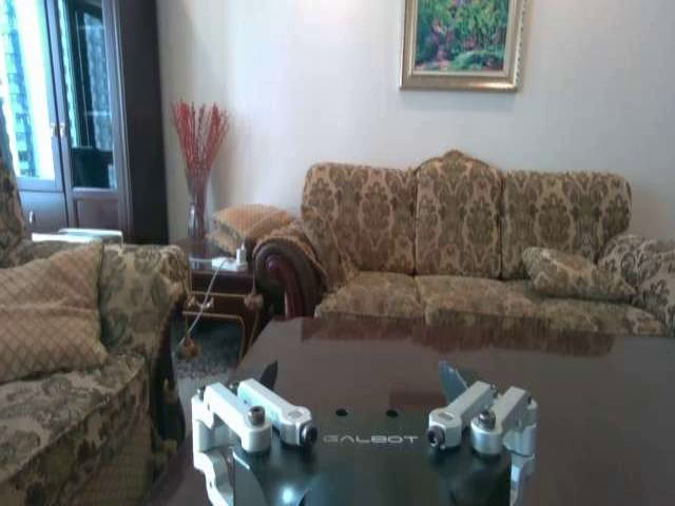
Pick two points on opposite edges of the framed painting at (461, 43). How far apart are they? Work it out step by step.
Actual size ≈ 79.1 cm
Endpoints: (403, 42), (521, 46)
Apparent size = √((521 - 403)² + (46 - 42)²) = 118 px
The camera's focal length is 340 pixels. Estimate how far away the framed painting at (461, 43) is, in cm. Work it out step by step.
Distance from the camera = focal length × actual size / apparent size = 340 × 79.1 / 118 = 227.9 cm
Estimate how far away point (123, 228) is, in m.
2.349
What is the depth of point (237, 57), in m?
2.543
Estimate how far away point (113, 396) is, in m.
0.945
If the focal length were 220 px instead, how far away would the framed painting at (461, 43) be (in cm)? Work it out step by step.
Distance from the camera = focal length × actual size / apparent size = 220 × 79.1 / 118 = 147.5 cm
